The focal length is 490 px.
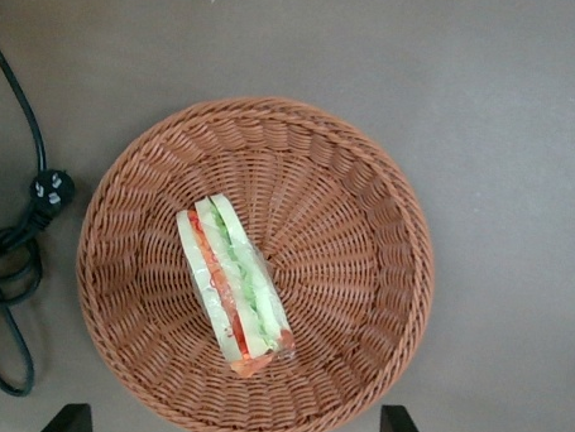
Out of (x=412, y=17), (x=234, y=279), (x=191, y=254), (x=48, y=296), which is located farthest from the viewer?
(x=48, y=296)

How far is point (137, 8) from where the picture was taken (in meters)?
0.428

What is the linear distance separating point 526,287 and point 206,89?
341 millimetres

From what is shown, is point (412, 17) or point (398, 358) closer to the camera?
point (398, 358)

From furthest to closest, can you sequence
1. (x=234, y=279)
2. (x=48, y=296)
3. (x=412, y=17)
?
(x=48, y=296)
(x=412, y=17)
(x=234, y=279)

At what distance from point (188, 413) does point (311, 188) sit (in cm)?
22.4

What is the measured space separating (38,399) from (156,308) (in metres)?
0.162

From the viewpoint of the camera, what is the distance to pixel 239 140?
1.363 feet

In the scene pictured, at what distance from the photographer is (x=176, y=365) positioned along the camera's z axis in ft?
1.443

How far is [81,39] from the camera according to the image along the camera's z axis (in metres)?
0.431

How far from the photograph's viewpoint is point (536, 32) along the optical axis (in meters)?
0.428

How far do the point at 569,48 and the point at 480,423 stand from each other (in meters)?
0.350

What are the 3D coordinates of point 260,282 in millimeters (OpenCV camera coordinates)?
(-20, 50, 365)

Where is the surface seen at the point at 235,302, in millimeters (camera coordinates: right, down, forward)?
(-38, 64, 355)

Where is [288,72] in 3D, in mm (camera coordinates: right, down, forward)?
(1, -123, 433)

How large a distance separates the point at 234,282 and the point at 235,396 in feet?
0.452

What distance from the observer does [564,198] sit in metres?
0.444

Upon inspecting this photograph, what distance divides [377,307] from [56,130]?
1.078ft

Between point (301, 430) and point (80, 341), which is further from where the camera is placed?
point (80, 341)

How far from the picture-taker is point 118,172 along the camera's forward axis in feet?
1.276

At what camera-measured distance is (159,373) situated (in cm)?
42.8

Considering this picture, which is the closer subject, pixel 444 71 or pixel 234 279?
pixel 234 279

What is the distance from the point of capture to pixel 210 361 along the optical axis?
0.450 metres
